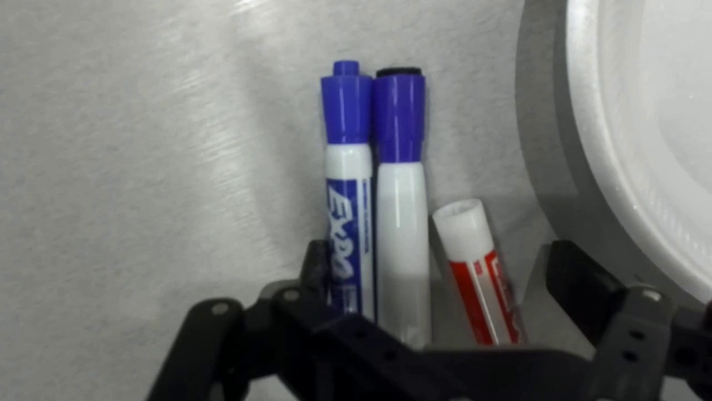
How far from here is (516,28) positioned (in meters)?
0.15

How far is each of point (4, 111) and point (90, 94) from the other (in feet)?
0.11

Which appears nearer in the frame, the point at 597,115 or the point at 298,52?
the point at 597,115

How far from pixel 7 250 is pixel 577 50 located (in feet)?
0.74

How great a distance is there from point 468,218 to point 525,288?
0.05 m

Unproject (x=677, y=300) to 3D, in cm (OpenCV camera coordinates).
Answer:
(13.0, 4.0, 16.6)

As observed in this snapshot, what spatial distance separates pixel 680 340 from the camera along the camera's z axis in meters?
0.11

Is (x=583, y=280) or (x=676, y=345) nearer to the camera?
(x=676, y=345)

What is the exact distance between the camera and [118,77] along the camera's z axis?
0.15 meters

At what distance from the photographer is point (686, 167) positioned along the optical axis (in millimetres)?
147

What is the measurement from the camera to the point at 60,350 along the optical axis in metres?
0.18

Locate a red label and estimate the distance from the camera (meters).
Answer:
(481,278), 0.148 meters

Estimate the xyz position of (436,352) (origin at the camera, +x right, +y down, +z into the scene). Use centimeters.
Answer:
(1.9, 3.5, 9.5)

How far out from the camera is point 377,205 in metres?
0.15

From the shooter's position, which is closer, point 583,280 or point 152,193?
point 583,280

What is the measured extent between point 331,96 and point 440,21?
5.0cm

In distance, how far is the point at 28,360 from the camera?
0.582 feet

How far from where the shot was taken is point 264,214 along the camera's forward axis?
163 millimetres
